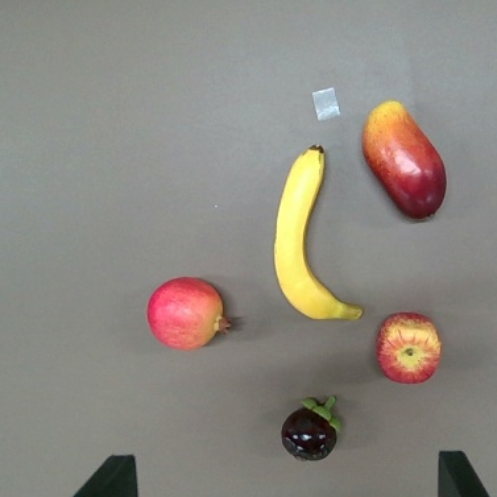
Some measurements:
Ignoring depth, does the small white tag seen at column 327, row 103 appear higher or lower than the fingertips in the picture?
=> higher
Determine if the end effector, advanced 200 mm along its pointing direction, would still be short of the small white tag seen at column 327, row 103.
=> yes
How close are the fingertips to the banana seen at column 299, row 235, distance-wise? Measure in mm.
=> 380 mm
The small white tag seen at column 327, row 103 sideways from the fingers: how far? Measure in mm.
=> right: 14 mm
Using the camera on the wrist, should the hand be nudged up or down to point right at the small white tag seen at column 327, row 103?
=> up
